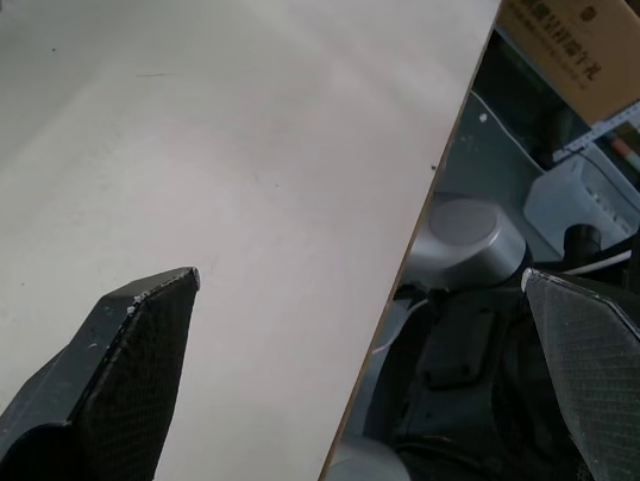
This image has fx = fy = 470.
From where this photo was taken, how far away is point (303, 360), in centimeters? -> 14.4 cm.
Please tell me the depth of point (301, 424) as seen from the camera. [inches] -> 5.3 in.
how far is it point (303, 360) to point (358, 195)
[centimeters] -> 7.2 cm.
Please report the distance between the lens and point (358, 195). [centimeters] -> 18.6 cm.
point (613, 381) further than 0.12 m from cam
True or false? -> False.
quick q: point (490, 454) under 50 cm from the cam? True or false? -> True.
